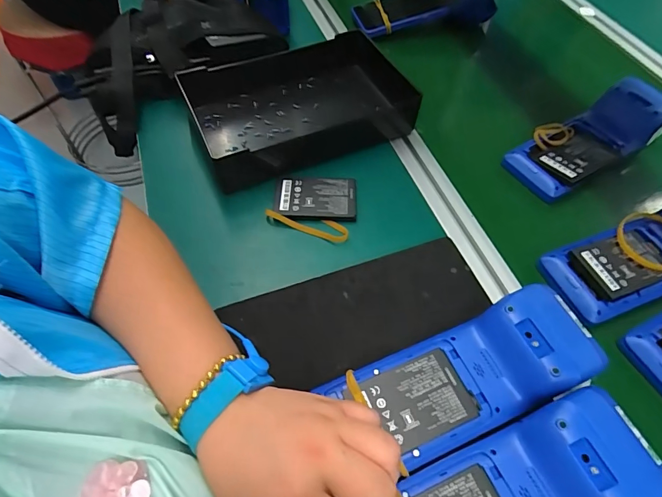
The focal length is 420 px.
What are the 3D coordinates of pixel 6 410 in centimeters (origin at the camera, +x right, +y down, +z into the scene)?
(-15.7, 7.8, 20.1)

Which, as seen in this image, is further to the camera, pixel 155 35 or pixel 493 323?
pixel 155 35

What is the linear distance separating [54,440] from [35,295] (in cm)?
11.0

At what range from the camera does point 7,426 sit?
7.86 inches

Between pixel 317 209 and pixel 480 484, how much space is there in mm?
289

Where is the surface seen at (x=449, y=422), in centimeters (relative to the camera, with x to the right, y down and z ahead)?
(8.9, 13.0, 31.2)

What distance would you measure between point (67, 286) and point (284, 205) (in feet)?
0.730

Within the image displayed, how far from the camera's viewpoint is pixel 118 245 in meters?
0.316

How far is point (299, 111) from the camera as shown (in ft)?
1.754

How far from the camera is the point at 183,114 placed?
0.537 metres

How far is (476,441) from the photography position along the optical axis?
310mm

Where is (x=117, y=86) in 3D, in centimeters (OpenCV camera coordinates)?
(-26.0, -19.6, 50.5)

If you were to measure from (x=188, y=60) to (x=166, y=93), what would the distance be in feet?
0.171

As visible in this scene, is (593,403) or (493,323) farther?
(493,323)

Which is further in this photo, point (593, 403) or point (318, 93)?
point (318, 93)

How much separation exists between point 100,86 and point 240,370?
419 millimetres

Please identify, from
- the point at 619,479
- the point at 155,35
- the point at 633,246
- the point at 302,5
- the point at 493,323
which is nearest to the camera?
the point at 619,479

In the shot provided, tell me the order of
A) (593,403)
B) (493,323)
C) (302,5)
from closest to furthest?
(593,403), (493,323), (302,5)

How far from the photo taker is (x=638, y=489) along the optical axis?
26.3cm

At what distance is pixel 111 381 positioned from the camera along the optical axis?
0.260 meters

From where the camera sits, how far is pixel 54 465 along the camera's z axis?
21.6 cm

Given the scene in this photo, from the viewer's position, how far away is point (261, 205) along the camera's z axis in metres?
0.454

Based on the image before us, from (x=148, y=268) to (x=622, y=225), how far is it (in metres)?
0.463
